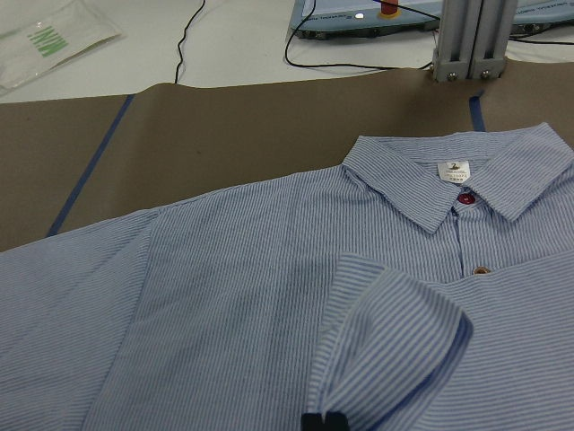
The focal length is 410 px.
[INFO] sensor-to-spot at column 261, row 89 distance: 0.490m.
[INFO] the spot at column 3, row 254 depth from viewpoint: 0.383m.
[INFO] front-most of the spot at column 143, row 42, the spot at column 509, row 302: The spot at column 509, row 302.
